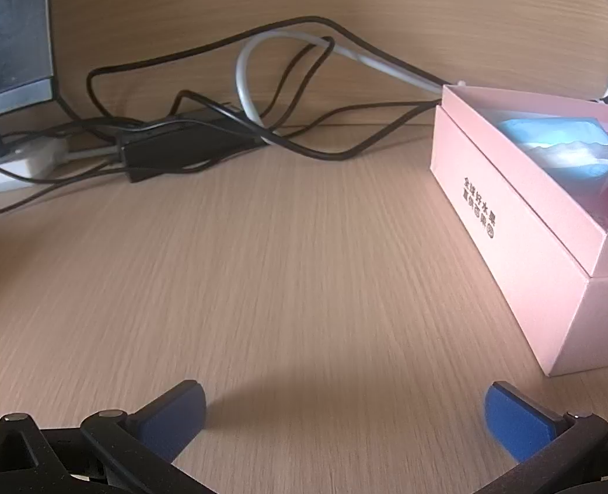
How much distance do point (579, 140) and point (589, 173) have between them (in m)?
0.021

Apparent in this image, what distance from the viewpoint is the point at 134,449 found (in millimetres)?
76

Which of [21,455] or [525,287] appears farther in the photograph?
[525,287]

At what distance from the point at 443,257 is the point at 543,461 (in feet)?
0.534

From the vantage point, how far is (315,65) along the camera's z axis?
32.2 cm

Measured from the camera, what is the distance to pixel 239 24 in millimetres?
353

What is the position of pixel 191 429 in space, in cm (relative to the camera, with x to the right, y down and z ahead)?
(-3.7, 5.8, 12.8)

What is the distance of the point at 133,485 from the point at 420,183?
272mm

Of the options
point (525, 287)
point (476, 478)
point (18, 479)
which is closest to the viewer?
point (18, 479)

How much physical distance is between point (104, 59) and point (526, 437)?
43.8 centimetres

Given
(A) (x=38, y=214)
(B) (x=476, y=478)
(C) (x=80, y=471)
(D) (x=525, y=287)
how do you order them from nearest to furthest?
1. (C) (x=80, y=471)
2. (B) (x=476, y=478)
3. (D) (x=525, y=287)
4. (A) (x=38, y=214)

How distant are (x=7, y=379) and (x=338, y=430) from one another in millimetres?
156

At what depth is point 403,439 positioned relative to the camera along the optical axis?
13.6 centimetres

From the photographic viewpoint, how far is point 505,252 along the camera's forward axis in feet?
0.627

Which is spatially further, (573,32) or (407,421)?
(573,32)

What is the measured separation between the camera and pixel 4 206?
0.319 metres

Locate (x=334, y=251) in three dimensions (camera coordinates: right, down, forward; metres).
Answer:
(0.016, 0.002, 0.232)

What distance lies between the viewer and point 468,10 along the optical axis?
0.337m

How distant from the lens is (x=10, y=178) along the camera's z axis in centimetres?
34.0

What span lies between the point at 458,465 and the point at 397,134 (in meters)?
0.313

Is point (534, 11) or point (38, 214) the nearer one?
point (38, 214)

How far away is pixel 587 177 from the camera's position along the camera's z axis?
0.575ft

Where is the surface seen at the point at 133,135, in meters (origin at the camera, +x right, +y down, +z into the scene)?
(-0.139, -0.092, 0.326)
